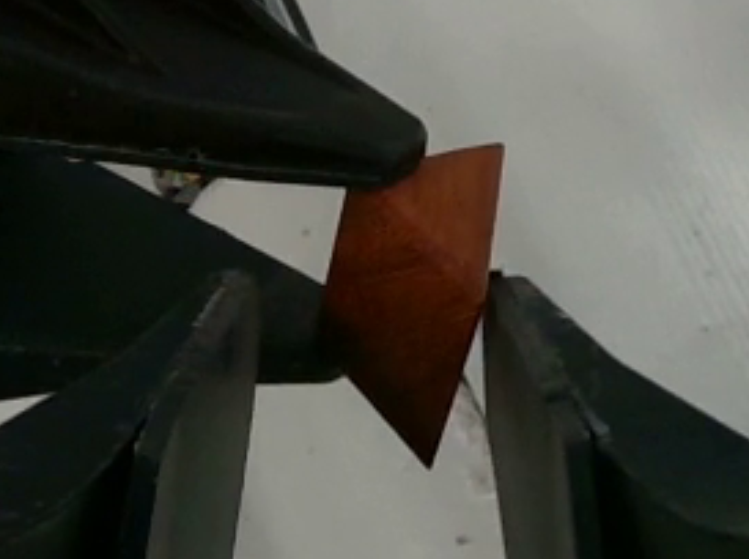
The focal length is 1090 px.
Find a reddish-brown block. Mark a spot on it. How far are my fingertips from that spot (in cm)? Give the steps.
Where the fingertips would meet: at (366, 294), depth ≈ 14.9 cm
Reddish-brown block: at (418, 275), depth ≈ 14.4 cm
Forward = object depth − fingertip depth = 14.4 − 14.9 = -0.5 cm
Right of the fingertips ≈ 0.7 cm
Down from the fingertips ≈ -0.3 cm
Distance = √(forward² + right² + down²) = √((-0.5)² + 0.7² + (-0.3)²) = 0.9 cm
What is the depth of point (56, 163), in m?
0.191
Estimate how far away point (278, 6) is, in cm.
53.7
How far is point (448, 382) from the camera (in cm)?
14.4
